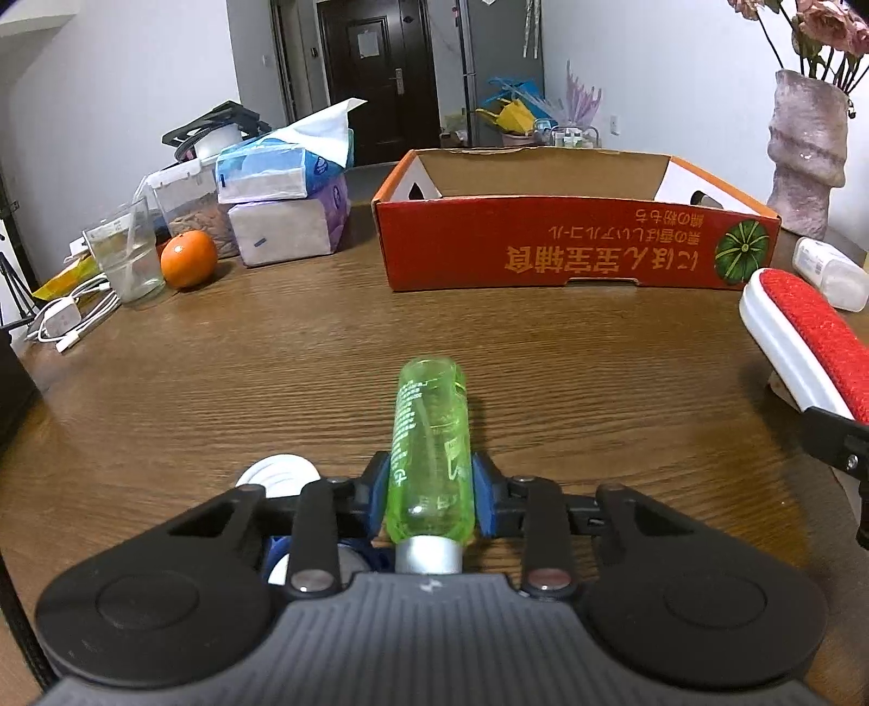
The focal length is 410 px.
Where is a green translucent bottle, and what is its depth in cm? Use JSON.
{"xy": [429, 501], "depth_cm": 11.9}
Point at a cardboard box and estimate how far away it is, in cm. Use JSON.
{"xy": [529, 216], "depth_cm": 24.8}
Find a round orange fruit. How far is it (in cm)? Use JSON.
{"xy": [188, 260], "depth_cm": 33.8}
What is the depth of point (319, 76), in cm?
333.3
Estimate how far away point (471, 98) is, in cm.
235.2
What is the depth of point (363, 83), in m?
3.557
